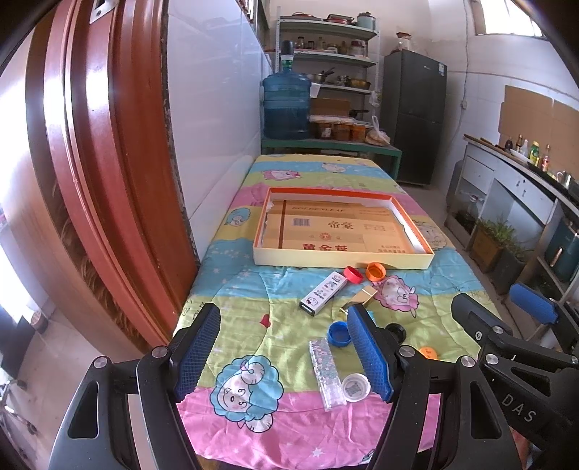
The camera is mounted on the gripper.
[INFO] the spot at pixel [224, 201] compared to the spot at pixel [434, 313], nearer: the spot at pixel [434, 313]
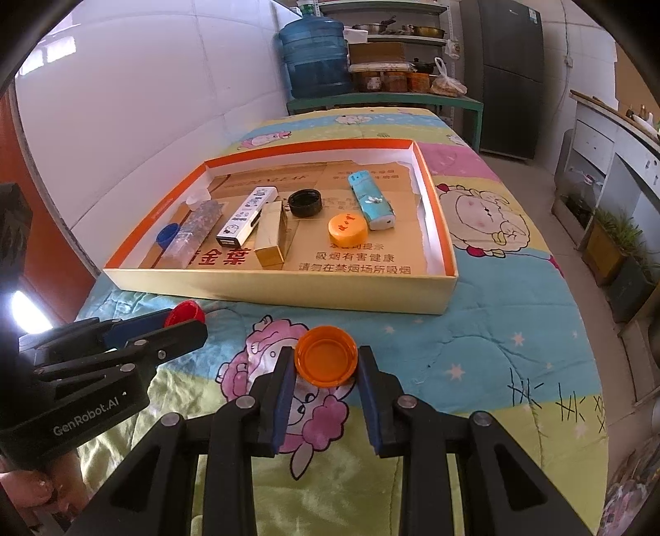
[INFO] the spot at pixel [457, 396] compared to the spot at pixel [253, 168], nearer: the spot at pixel [457, 396]
